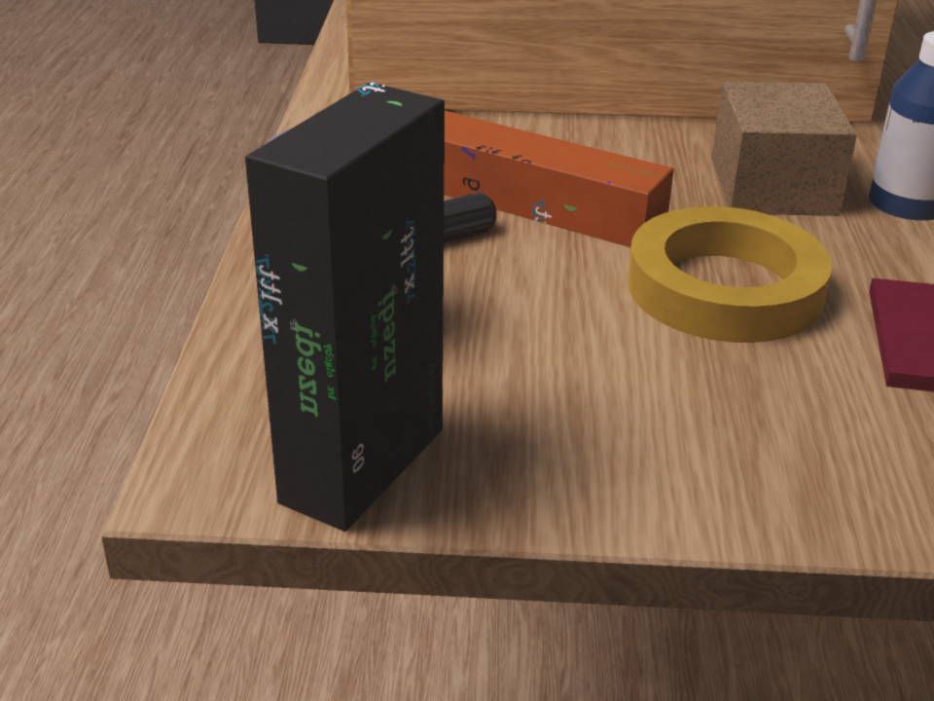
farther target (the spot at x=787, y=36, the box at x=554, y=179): The spot at x=787, y=36
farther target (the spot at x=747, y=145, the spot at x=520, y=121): The spot at x=520, y=121
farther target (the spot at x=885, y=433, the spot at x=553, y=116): The spot at x=553, y=116
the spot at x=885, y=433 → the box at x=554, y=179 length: 0.263 metres
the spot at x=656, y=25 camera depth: 0.884 metres
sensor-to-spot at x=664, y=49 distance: 0.894 metres
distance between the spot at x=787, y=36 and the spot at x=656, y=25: 0.095 metres
